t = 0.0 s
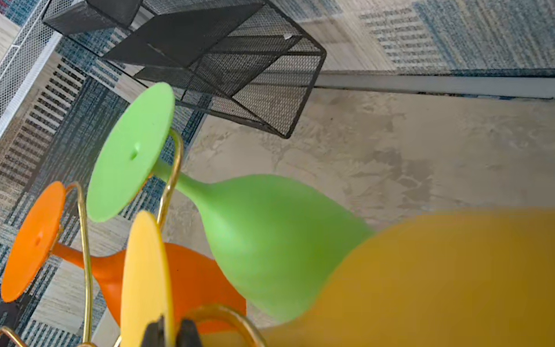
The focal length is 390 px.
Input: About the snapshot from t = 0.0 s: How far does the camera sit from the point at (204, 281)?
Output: 0.311 m
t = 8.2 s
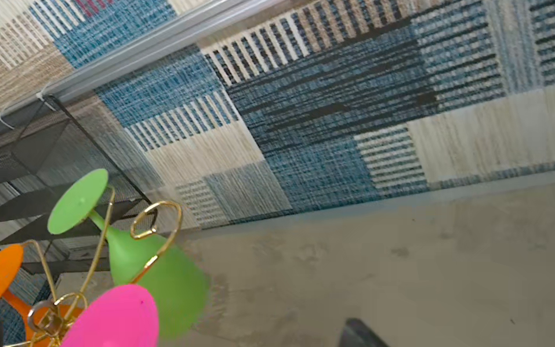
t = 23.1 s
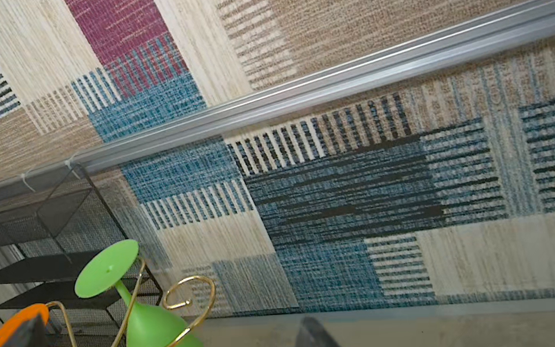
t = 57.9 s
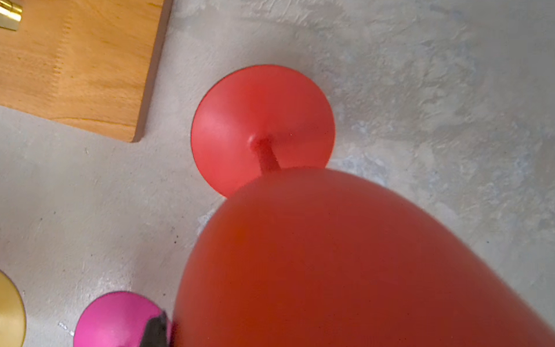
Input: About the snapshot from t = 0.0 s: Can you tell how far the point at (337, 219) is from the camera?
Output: 0.260 m
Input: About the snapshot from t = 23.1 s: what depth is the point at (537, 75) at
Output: 0.525 m
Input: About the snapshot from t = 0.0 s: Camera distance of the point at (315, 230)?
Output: 0.242 m
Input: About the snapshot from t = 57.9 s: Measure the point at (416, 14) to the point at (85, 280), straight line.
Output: 0.258 m
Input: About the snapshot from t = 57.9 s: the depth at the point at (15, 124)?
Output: 0.238 m
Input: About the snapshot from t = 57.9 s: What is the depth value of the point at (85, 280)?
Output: 0.253 m
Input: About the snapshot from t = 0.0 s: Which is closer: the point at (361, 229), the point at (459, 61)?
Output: the point at (361, 229)
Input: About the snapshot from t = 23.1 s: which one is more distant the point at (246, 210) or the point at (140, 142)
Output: the point at (246, 210)
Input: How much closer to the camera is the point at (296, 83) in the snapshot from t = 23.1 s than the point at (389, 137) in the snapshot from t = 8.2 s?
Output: 0.145 m
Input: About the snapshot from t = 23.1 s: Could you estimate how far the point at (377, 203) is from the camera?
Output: 0.642 m
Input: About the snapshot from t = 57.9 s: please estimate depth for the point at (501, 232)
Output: 0.260 m
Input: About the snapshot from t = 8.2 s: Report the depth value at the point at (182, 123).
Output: 0.646 m
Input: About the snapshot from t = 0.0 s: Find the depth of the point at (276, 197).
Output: 0.239 m
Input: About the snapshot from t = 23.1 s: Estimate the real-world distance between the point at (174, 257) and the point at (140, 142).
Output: 0.282 m
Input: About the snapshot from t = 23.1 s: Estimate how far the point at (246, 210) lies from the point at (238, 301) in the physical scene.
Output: 0.199 m
